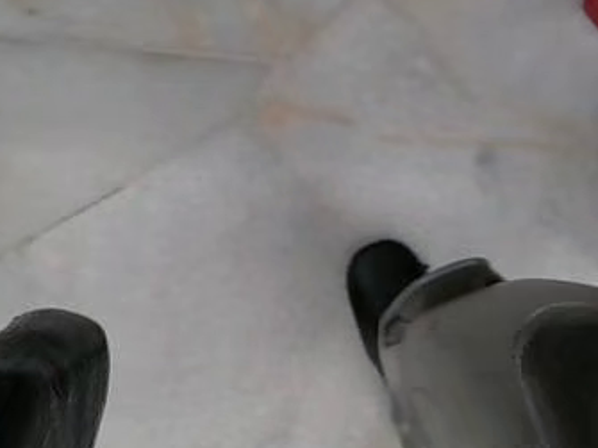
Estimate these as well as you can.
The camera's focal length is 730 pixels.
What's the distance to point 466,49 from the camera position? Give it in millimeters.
Around 609 millimetres
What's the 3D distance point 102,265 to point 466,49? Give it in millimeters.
Around 349 millimetres
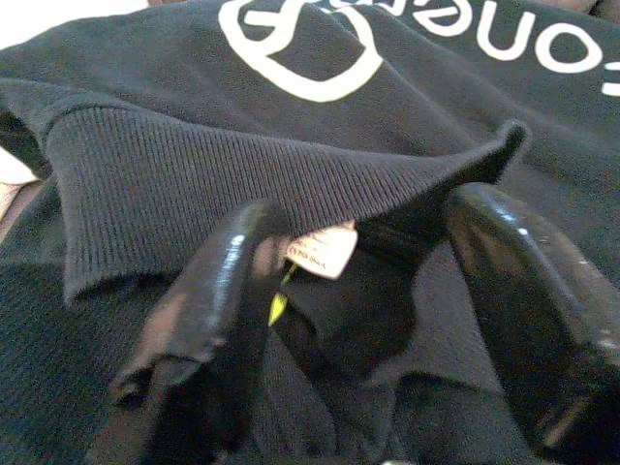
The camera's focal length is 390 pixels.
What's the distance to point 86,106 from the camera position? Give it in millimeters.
Around 103 millimetres
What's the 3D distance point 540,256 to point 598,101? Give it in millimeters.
Around 136 millimetres
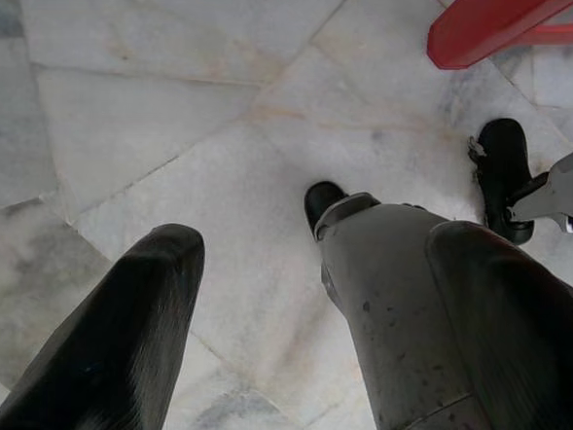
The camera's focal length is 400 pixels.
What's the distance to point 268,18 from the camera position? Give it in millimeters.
Around 577 millimetres
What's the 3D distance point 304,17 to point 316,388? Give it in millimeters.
Around 581 millimetres
